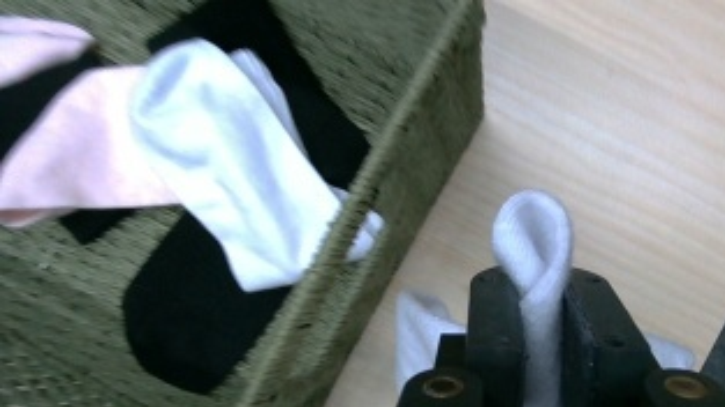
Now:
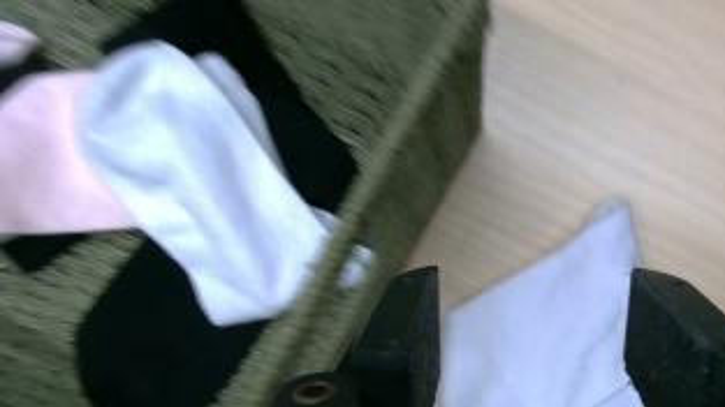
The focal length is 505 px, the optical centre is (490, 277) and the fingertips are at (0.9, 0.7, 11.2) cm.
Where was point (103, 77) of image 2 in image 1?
[150, 70]
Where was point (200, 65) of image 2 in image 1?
[234, 60]
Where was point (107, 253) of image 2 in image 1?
[151, 227]
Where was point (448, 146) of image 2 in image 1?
[451, 130]
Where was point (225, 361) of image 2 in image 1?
[252, 323]
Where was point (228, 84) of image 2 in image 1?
[258, 76]
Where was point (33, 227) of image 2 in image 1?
[89, 203]
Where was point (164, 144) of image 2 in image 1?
[203, 129]
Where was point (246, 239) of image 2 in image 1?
[273, 213]
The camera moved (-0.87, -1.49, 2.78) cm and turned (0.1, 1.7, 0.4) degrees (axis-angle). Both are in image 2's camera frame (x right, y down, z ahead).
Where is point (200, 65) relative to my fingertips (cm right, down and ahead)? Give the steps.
Same point in image 1: (234, 60)
Lens distortion: small
Without the rotation = (234, 60) rotated by (-0.1, -1.7, -0.4) degrees = (214, 60)
Parallax in x = 214 - 200 = 14 px
Pixels from centre = 214 - 490 = -276 px
Depth = (focal length * move right - pixels from centre * move ahead) / parallax = (505 * (-0.87) - (-276) * 2.78) / 14 = (-439.35 - (-767.28)) / 14 = 327.93 / 14 = 23.4 cm
Right of the camera: about -13.6 cm
Down from the camera: about -9.9 cm
From the fingertips = (right, down, depth) - fingertips = (-13.6, -9.9, 23.4) - (0.9, 0.7, 11.2) = (-14.5, -10.6, 12.2) cm
If I closed now, would that point be between the fingertips? no
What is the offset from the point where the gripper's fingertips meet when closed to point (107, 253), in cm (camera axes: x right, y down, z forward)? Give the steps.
Same point in image 1: (151, 227)
Lens distortion: small
Without the rotation = (151, 227) rotated by (-0.1, -1.7, -0.4) degrees = (129, 229)
Parallax in y = 229 - 253 = -24 px
Pixels from centre = 229 - 277 = -48 px
Depth = (focal length * move down - pixels from centre * move ahead) / parallax = (505 * (-1.49) - (-48) * 2.78) / (-24) = (-752.45 - (-133.44)) / (-24) = -619.01 / (-24) = 25.8 cm
Right of the camera: about -19.8 cm
Down from the camera: about -1.2 cm
From the fingertips = (right, down, depth) - fingertips = (-19.8, -1.2, 25.8) - (0.9, 0.7, 11.2) = (-20.7, -1.9, 14.6) cm
If I closed now, would that point be between the fingertips? no
